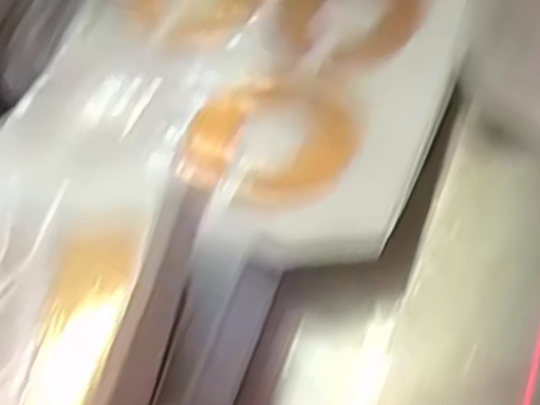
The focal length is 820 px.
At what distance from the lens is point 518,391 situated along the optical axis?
0.356 metres

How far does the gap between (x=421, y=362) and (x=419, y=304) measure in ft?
0.096

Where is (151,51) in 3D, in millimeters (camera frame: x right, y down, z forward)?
(-65, -84, 491)

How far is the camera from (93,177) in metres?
0.402

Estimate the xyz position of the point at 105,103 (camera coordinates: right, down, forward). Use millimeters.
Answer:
(-85, -51, 458)

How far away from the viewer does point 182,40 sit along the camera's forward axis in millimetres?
491

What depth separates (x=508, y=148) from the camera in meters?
0.412

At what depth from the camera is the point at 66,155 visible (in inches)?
16.46

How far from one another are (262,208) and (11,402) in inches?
5.25

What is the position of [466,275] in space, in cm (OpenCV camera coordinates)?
(9.6, 3.5, 38.8)

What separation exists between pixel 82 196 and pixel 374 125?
0.141 meters

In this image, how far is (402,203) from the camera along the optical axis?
37.5 cm

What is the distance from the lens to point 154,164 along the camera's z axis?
1.328ft

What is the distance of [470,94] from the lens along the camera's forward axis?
410 millimetres

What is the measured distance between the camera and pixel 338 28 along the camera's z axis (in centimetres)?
46.5

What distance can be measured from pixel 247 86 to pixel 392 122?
0.304 ft
